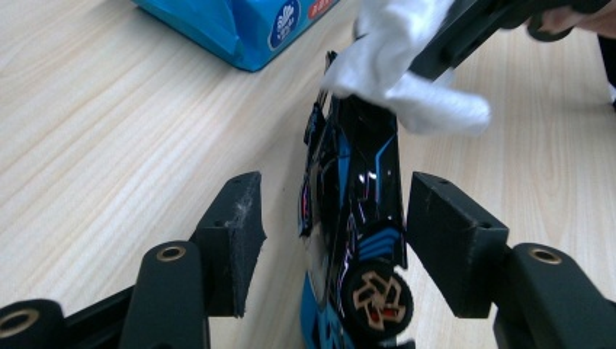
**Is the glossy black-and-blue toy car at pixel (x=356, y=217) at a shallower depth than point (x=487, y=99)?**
yes

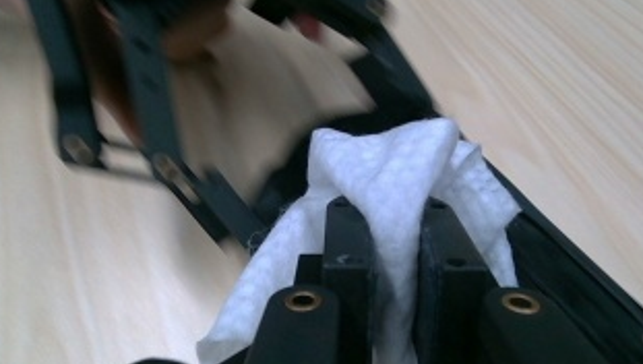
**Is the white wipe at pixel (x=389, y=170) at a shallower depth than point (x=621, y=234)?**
yes

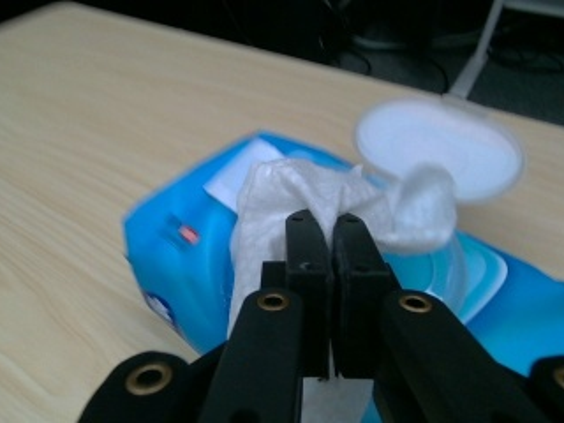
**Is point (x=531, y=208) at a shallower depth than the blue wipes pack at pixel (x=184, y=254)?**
no

